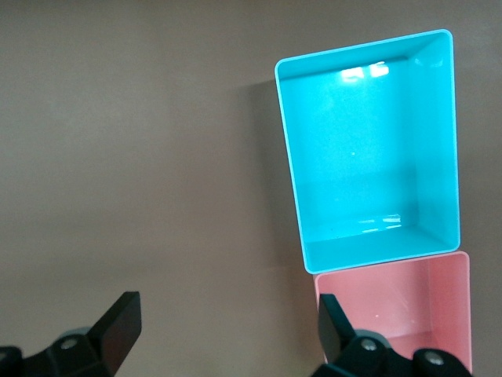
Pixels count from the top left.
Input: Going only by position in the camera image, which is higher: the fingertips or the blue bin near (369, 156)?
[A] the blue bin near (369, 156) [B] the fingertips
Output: A
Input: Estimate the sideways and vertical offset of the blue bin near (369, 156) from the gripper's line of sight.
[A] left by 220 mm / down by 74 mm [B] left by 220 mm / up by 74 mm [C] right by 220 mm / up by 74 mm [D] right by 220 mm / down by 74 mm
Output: C
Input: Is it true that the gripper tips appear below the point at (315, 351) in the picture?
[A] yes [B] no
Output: B
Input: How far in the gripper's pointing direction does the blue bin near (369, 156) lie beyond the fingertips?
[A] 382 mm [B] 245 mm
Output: A
